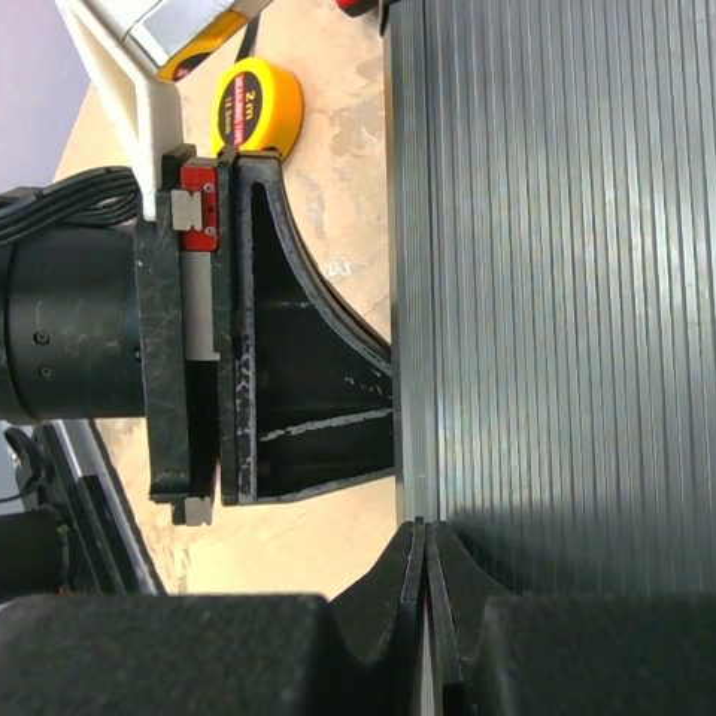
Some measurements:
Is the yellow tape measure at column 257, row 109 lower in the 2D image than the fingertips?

No.

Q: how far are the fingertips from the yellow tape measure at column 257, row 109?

About 10.4 inches.

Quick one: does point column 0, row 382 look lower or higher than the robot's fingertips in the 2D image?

Higher.

